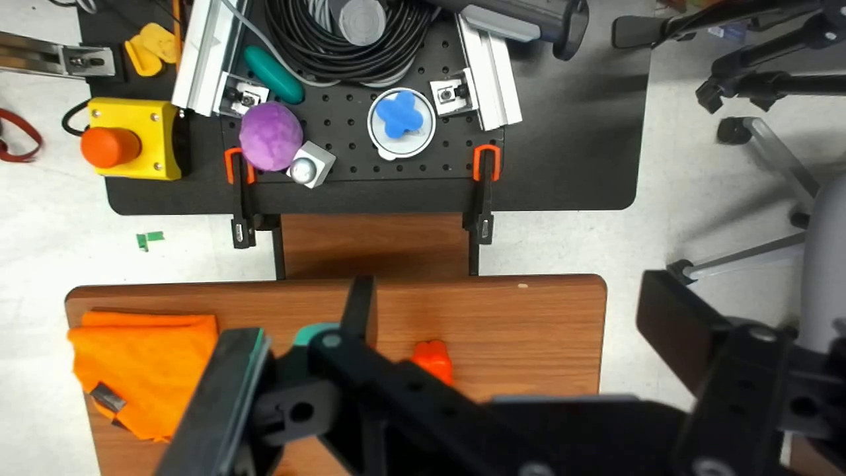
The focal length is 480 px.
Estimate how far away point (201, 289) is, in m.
0.54
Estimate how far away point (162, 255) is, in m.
1.35
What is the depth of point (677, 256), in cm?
133.4
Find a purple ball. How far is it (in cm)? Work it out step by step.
Pixel: (271, 129)
Endpoints: (271, 102), (271, 170)
Size in pixels = 170 - 102 = 68 px
Real size ~ 6.7 cm
Distance = focal length * real size / size in pixels = 480 * 6.7 / 68 = 47.3 cm
